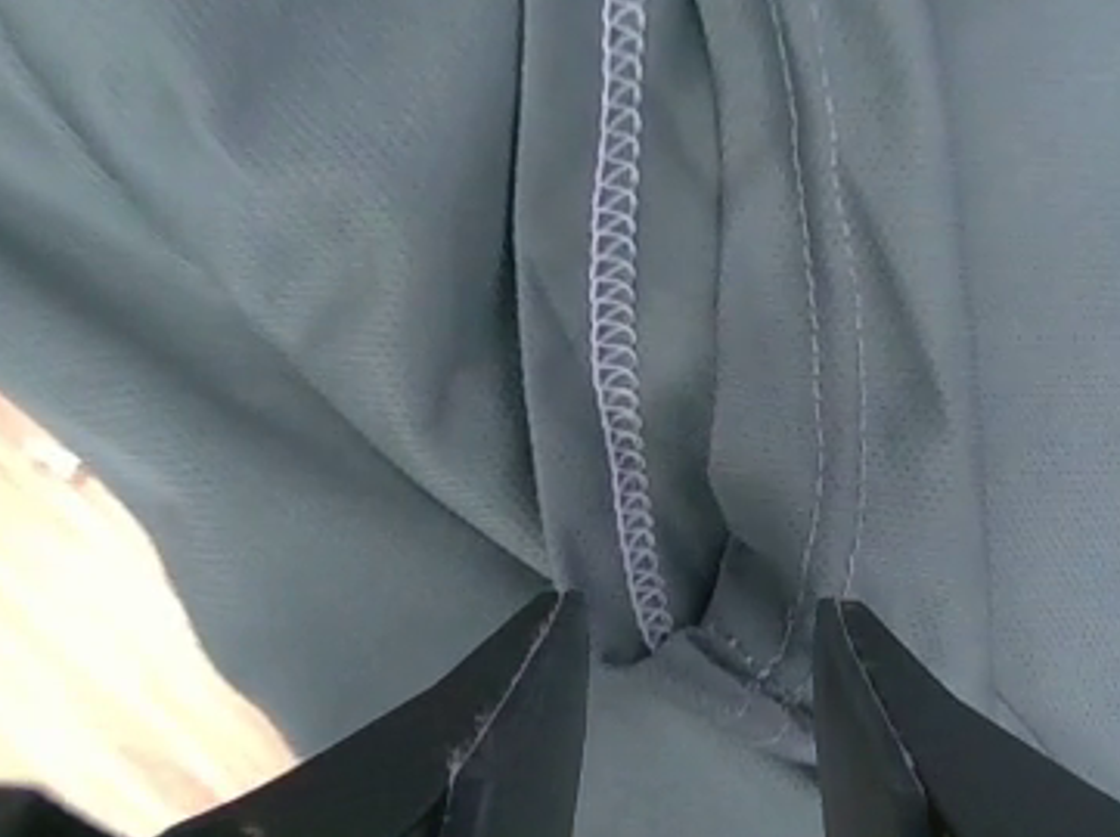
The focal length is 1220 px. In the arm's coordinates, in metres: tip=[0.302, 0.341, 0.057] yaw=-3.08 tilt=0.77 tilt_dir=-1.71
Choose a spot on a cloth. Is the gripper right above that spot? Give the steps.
Cloth: pixel (1078, 203)
Spot straight below the gripper: (665, 587)
Error right in the image ≈ 0.064 m
Error up in the image ≈ 0.055 m
Image right, in the arm's axes = (cos(yaw), sin(yaw)) = (cos(-3.08), sin(-3.08)) = (-0.998, -0.062)
Image up, in the arm's axes = (-sin(yaw), cos(yaw)) = (0.062, -0.998)
Move = error right × image right + error up × image up = 0.064 × (-0.998, -0.062) + 0.055 × (0.062, -0.998) = (-0.060, -0.059) m
Goal = tip + move = (0.302, 0.341) + (-0.060, -0.059) = (0.242, 0.282) m
Length of the move = √((-0.060)² + (-0.059)²) = 0.084 m
Lined up (within 0.02 m)? 0.084 ≥ 0.02, so no
